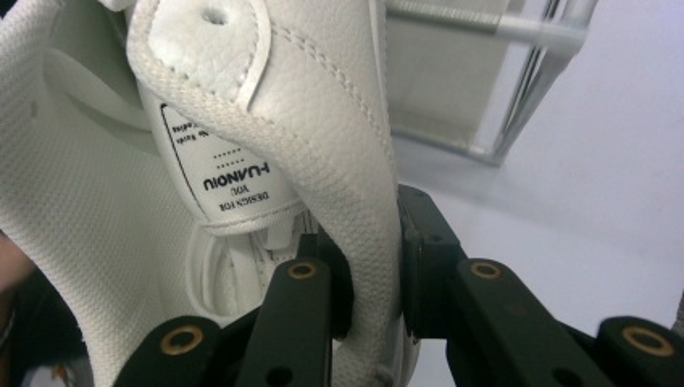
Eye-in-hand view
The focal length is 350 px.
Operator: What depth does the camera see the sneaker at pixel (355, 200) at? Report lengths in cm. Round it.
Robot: 7 cm.
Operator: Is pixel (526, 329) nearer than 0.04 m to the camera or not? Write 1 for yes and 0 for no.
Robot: 0
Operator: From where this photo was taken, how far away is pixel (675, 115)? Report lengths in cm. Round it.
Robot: 29 cm.
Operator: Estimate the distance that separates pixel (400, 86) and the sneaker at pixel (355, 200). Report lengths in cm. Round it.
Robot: 32 cm.
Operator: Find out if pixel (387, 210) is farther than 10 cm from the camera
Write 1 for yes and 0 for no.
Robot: 0
